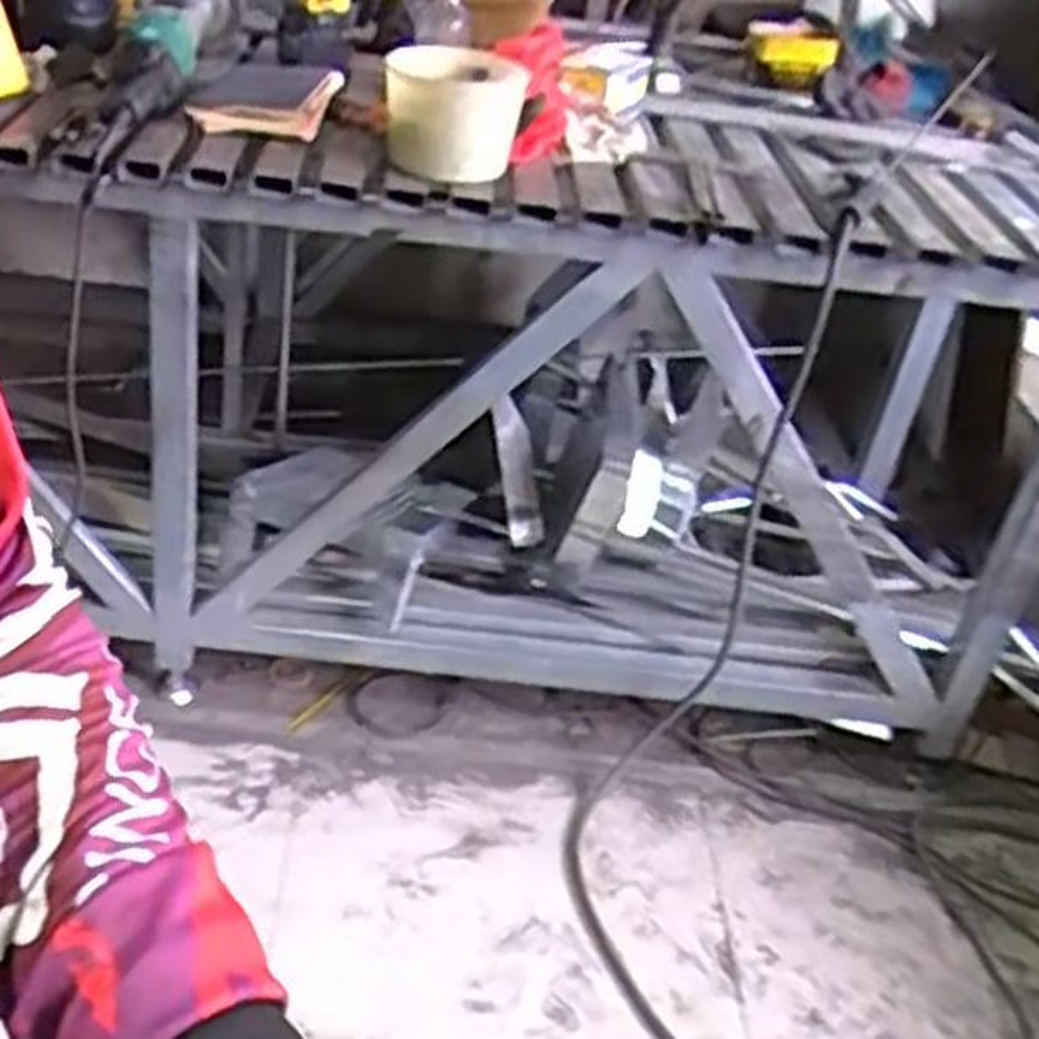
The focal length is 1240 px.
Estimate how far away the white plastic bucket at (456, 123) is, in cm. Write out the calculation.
Opposite edges: (384, 100), (525, 100)
Physical size ~ 16.5 cm
Size in pixels = 525 - 384 = 141 px
Distance = focal length * physical size / size in pixels = 1240 * 16.5 / 141 = 145.1 cm
